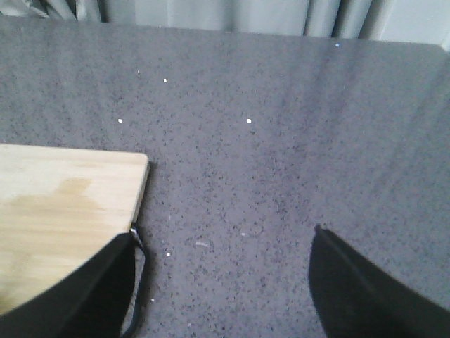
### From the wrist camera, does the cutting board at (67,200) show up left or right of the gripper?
left

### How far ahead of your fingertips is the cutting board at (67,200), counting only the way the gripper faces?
17.1 centimeters

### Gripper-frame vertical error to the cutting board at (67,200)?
6.5 centimeters down

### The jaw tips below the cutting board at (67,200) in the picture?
yes

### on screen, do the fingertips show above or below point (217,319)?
above

